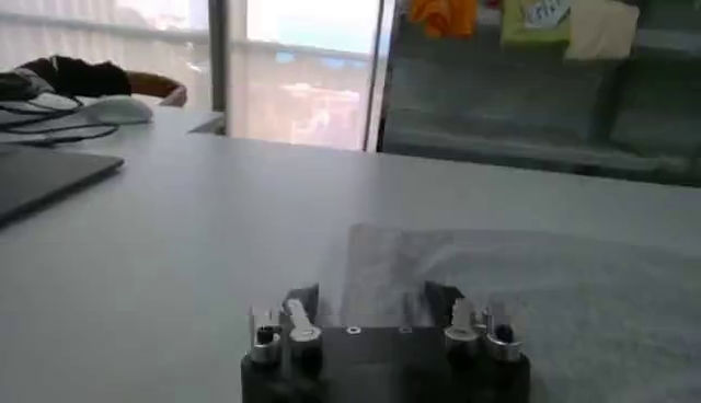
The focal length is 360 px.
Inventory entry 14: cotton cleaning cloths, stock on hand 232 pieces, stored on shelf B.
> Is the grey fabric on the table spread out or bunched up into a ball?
The grey fabric is spread out on the table.
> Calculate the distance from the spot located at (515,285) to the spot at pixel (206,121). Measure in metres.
Around 0.593 m, point to point.
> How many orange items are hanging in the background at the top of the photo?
One orange item
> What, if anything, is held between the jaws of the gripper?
The gripper is not holding any object between its jaws.
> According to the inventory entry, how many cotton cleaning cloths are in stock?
232 pieces
